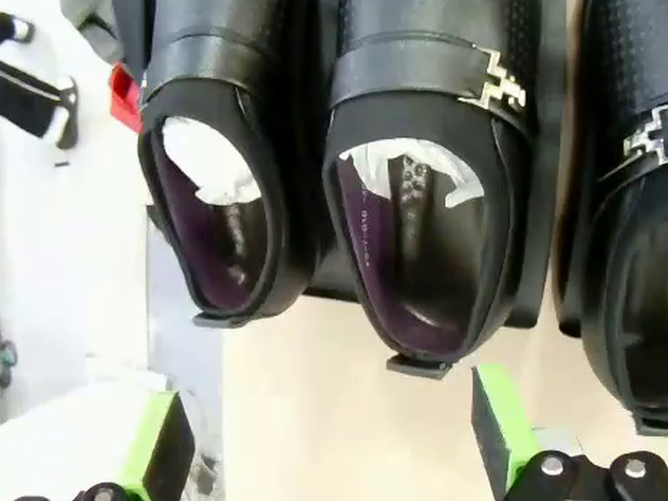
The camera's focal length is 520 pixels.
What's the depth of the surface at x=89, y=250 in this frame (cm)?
177 centimetres

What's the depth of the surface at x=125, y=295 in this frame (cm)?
173 centimetres

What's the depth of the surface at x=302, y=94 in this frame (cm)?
24 centimetres

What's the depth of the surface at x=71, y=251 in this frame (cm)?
181 centimetres

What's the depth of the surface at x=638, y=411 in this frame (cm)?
19 centimetres

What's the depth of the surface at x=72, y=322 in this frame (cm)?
187 centimetres

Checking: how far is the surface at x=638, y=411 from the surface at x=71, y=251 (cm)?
197 centimetres

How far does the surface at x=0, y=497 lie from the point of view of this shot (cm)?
105 centimetres

